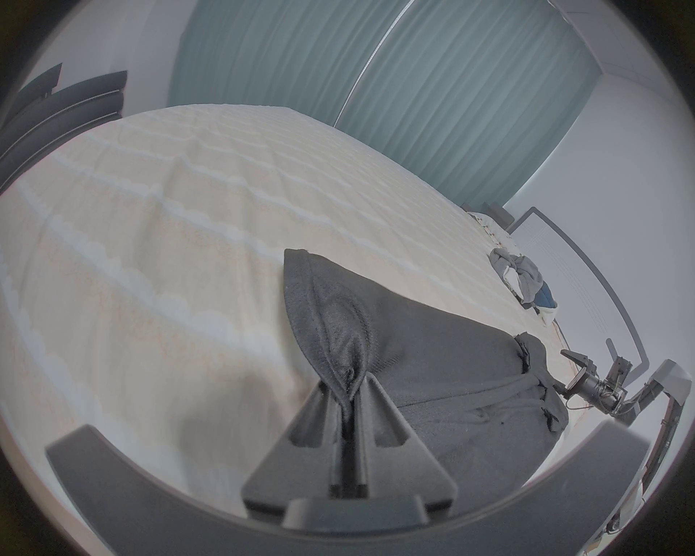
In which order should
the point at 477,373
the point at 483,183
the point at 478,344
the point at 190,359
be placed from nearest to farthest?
the point at 190,359 < the point at 477,373 < the point at 478,344 < the point at 483,183

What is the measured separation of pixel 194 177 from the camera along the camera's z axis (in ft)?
0.504

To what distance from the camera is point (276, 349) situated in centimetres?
10.3

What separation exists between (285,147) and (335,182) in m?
0.143

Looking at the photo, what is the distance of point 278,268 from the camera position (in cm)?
14.2

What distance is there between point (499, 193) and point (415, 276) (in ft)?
6.584

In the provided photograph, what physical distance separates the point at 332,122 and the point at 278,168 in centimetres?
134.6

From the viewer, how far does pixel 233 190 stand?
17.1cm

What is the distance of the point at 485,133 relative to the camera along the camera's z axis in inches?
41.28

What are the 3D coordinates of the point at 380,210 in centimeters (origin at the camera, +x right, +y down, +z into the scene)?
(5.9, -12.1, 31.9)

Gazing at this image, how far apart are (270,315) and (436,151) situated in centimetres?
171.8

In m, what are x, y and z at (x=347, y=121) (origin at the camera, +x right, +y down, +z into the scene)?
(0.002, -1.160, 1.144)

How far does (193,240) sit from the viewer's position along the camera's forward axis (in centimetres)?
11.7

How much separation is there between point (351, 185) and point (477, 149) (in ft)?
5.318

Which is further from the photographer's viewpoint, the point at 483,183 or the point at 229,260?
the point at 483,183

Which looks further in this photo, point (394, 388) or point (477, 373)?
point (477, 373)

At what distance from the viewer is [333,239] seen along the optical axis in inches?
7.79

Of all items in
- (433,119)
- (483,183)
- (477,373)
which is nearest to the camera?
(477,373)

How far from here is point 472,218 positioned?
3.893 ft

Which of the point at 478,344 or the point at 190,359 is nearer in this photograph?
the point at 190,359

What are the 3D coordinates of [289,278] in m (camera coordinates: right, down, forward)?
(-0.037, 0.000, 0.118)

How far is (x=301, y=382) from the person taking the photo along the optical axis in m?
0.098

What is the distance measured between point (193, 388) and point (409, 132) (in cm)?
168.8
